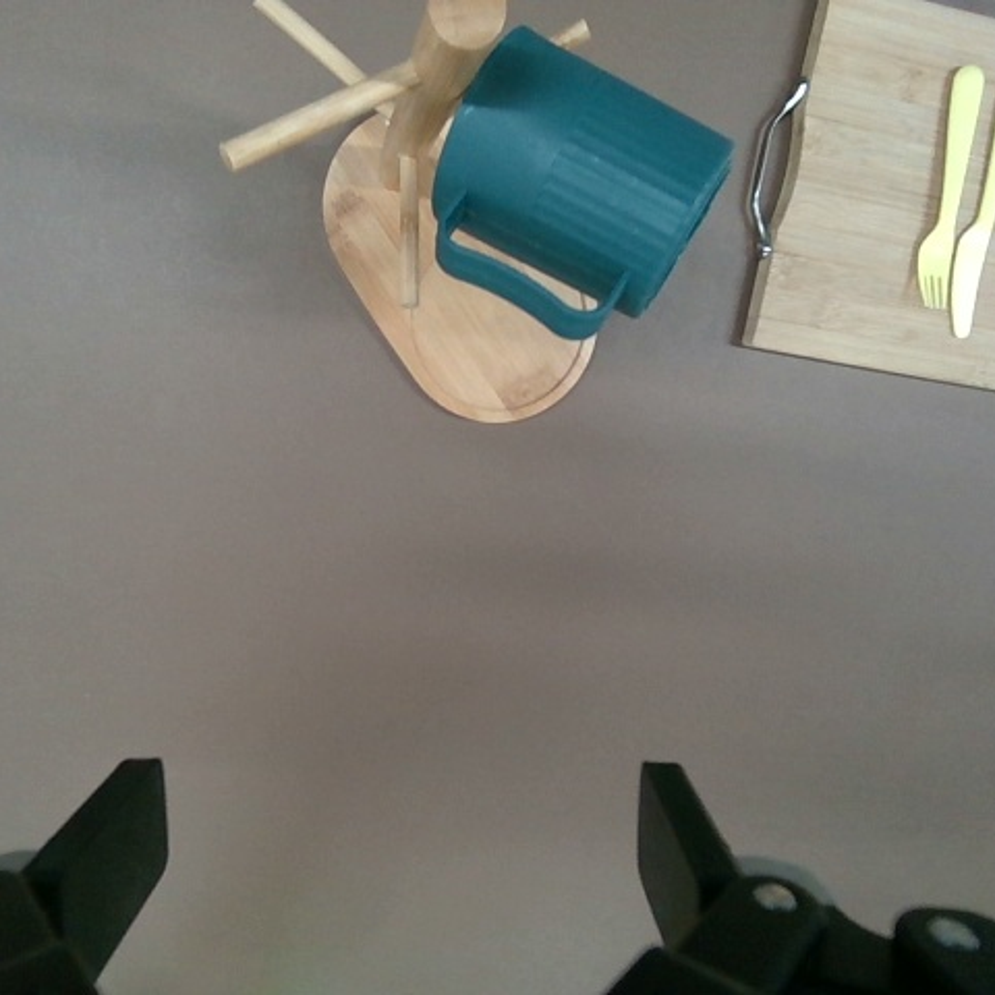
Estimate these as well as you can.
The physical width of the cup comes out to 9.9 centimetres.
